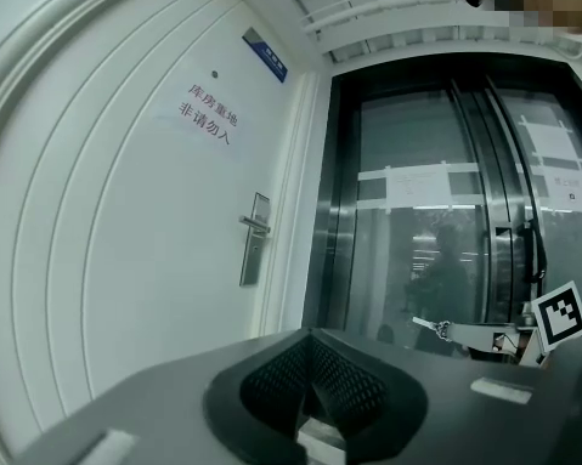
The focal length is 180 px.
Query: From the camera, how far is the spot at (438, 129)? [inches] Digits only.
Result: 30.5
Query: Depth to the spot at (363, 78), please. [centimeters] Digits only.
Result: 109.2
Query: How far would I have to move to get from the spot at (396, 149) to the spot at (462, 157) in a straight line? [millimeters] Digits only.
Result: 360
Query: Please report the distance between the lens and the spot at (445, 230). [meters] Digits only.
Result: 0.672
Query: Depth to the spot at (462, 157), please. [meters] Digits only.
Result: 0.675
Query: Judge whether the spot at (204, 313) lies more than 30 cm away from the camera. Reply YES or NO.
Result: YES
